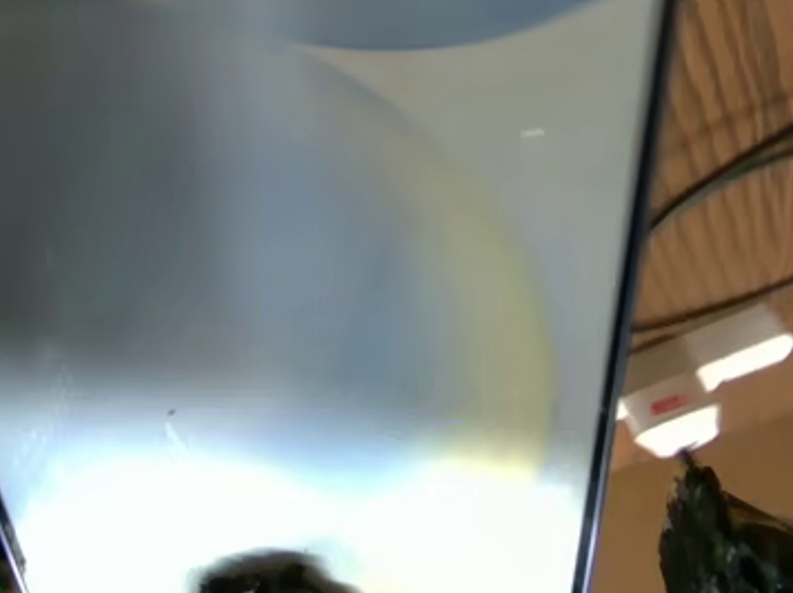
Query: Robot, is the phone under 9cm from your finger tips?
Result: Yes.
